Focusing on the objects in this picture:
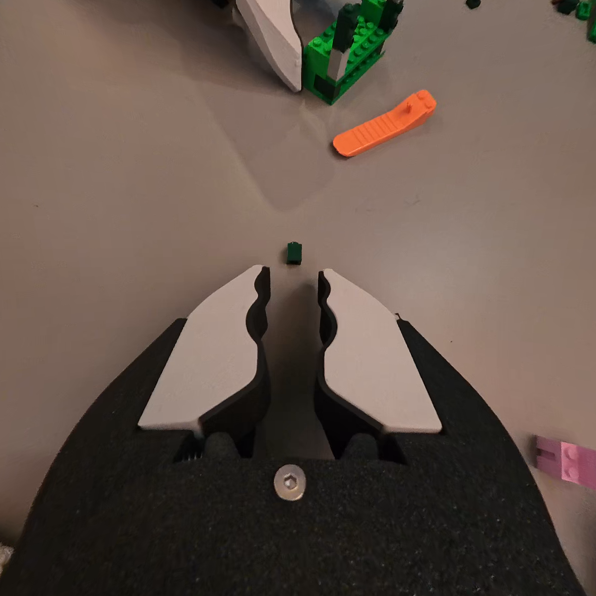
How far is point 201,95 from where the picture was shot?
0.176m

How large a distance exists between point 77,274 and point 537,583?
192 millimetres

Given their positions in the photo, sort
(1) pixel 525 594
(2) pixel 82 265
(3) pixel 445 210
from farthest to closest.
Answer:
(3) pixel 445 210, (2) pixel 82 265, (1) pixel 525 594

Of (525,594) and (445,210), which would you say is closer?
(525,594)

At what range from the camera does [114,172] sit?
0.159 m

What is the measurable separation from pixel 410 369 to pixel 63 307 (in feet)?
0.545

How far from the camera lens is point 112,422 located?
0.205 ft

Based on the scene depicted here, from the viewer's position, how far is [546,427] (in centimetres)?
14.8

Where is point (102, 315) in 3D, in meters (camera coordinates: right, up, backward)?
(-0.102, -0.009, -0.142)

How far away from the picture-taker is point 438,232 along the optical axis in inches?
6.64

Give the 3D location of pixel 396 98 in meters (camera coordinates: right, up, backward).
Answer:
(0.068, 0.138, -0.189)

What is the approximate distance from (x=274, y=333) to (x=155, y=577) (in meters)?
0.110

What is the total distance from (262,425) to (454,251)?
5.78 inches

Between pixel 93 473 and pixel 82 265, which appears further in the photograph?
pixel 82 265

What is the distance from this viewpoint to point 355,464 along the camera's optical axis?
0.174 feet

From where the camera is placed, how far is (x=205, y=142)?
16.9 centimetres

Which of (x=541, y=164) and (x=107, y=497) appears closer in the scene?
(x=107, y=497)

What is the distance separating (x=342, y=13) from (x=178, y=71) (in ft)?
0.364

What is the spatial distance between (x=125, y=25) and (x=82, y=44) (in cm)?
3.1

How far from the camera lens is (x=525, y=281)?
16.6 cm

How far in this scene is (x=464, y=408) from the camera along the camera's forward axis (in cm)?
6.8

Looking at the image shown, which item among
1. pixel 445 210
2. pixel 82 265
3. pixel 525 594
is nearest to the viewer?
pixel 525 594

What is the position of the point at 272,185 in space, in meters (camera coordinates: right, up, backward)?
(-0.016, 0.069, -0.166)
